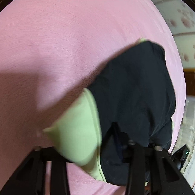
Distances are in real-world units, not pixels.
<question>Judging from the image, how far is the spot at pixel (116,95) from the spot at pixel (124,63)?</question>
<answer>5.8 centimetres.</answer>
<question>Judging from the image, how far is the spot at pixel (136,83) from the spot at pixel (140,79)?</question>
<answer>1.4 centimetres.</answer>
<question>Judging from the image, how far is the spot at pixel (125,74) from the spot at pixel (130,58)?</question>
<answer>3.5 centimetres.</answer>
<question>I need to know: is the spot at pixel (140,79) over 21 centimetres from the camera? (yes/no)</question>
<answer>No.</answer>
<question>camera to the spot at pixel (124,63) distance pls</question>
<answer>14.1 centimetres.</answer>
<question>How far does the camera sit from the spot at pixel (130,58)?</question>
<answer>14.8 centimetres.</answer>
